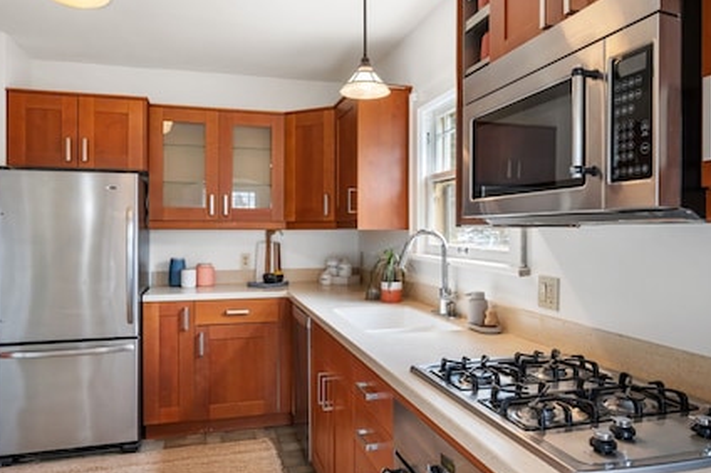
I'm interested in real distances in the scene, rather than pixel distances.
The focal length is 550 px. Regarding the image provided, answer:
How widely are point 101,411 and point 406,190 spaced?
2137 millimetres

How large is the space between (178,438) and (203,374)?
41 cm

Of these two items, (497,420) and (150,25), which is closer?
(497,420)

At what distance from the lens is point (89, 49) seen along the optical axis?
357 cm

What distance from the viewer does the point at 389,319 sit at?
2.79m

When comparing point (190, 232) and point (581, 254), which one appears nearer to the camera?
point (581, 254)

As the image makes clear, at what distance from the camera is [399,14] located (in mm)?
2927

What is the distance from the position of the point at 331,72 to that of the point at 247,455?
2623 millimetres

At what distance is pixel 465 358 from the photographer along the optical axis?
1.59 m

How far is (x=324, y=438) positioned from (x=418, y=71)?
1.99m

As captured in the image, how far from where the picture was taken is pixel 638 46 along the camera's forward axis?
990 millimetres

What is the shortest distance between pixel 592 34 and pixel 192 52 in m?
3.03

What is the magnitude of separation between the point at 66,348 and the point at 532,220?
2746mm

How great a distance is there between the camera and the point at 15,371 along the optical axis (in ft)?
10.2

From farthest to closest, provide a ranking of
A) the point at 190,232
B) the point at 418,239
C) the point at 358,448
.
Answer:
the point at 190,232
the point at 418,239
the point at 358,448

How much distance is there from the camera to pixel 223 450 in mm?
3244

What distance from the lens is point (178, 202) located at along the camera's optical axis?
12.2ft

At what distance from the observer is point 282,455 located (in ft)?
10.4

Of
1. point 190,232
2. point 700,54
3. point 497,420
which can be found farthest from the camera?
point 190,232

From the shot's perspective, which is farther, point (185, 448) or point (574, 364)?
point (185, 448)

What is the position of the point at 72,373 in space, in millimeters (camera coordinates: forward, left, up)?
(3151, 1566, -759)

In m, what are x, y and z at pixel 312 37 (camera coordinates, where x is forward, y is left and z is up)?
(3.30, 0.25, 1.18)

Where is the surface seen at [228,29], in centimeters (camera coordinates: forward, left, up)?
(318, 72, 118)
